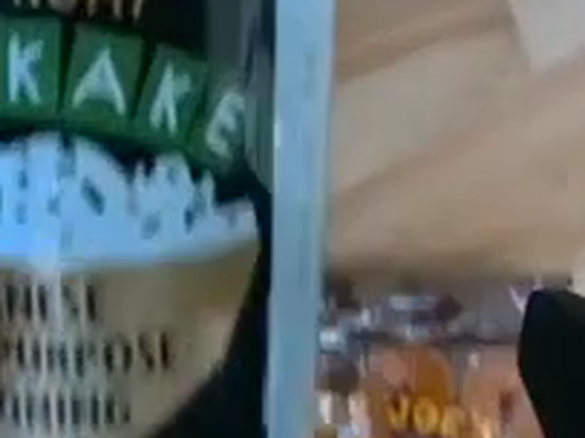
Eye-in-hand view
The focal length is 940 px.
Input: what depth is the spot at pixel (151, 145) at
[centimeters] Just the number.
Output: 8.5
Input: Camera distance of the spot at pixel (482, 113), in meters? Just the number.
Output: 0.171
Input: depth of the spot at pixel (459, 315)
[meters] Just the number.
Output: 0.181
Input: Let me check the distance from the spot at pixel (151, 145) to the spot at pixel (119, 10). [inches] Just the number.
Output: 0.5
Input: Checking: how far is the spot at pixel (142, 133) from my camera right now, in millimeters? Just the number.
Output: 84
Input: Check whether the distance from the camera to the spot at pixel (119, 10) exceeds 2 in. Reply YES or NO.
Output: YES
